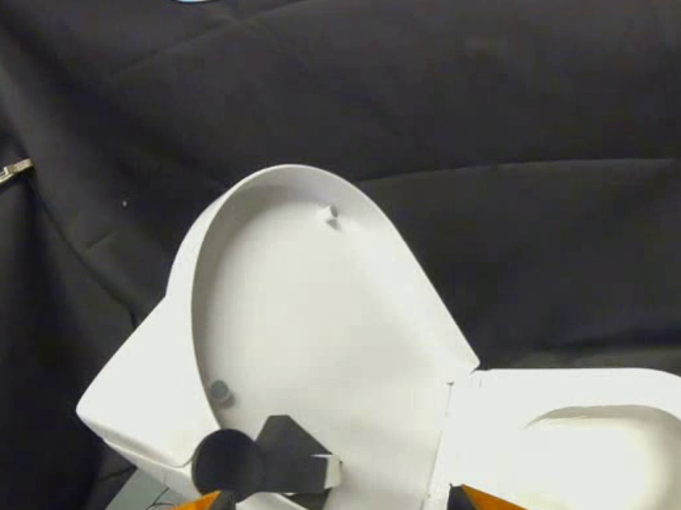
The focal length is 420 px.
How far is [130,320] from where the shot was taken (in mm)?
1061

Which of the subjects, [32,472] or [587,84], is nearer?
[587,84]

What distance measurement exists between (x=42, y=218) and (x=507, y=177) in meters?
0.997

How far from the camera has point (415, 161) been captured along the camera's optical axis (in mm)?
712

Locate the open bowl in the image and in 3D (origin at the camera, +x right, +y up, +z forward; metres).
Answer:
(605, 458), at (0.396, -0.322, 0.459)

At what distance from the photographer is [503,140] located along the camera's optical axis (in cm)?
64.7

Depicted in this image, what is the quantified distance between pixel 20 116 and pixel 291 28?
635 millimetres

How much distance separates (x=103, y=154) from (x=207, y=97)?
1.037 feet

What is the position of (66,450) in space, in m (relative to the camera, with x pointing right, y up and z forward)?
(-0.714, -0.536, 0.797)

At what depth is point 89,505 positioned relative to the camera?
2.632ft

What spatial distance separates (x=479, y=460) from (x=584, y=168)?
566 mm

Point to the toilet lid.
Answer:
(310,329)

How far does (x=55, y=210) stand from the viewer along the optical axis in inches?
32.09

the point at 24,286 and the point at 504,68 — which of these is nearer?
the point at 504,68

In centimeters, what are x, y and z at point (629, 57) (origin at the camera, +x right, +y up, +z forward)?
(44.8, 39.3, 47.4)

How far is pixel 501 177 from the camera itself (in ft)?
2.263

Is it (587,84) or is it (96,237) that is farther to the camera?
(96,237)

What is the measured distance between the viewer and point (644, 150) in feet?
1.870

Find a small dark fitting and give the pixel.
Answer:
[263,458]

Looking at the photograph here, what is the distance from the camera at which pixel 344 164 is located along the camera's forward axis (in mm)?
744
